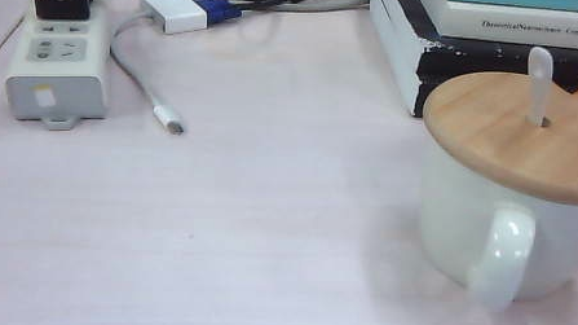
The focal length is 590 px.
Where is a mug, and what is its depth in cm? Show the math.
Location: (507, 244)
Opposite edges: (494, 309), (527, 194)
Span in the image = √((527 - 494)² + (309 - 194)²) = 120 px
True span ≈ 4.9 cm
Distance from the camera = focal length · true span / span in the image = 590 · 4.9 / 120 = 24.1 cm
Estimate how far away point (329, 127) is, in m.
0.405
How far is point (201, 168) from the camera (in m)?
0.353
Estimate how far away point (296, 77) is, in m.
0.459
